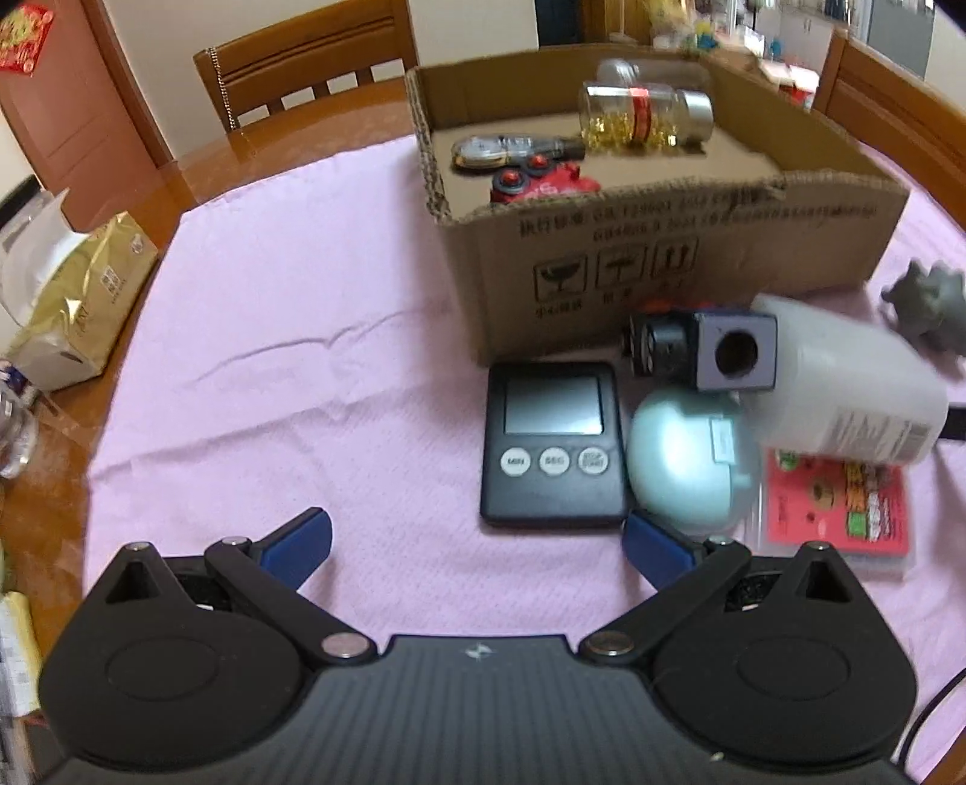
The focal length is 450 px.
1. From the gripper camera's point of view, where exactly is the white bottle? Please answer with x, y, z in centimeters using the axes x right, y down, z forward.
(12.6, -0.4, 11.2)
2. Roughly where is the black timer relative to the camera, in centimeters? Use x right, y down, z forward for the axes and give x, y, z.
(2.6, 1.5, 16.1)
